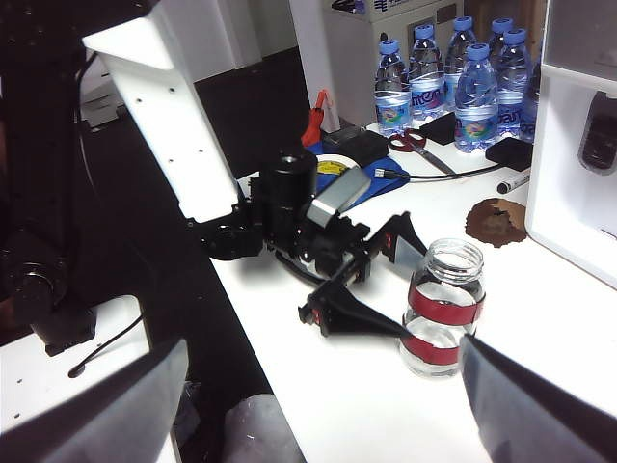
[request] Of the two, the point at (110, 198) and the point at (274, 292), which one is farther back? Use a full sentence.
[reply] Given the point at (110, 198) and the point at (274, 292), the farther one from the lens is the point at (110, 198).
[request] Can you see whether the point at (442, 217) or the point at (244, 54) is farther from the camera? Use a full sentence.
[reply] Looking at the point at (442, 217) and the point at (244, 54), the one further back is the point at (244, 54).
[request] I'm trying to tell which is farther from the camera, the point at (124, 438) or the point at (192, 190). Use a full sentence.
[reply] Of the point at (124, 438) and the point at (192, 190), the camera is farther from the point at (192, 190).
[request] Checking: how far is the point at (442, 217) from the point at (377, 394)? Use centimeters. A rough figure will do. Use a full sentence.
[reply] From the point at (442, 217) to the point at (377, 394) it is 29 centimetres.
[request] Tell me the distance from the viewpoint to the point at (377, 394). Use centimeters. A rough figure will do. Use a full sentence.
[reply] Looking through the camera, the point at (377, 394) is about 43 centimetres away.
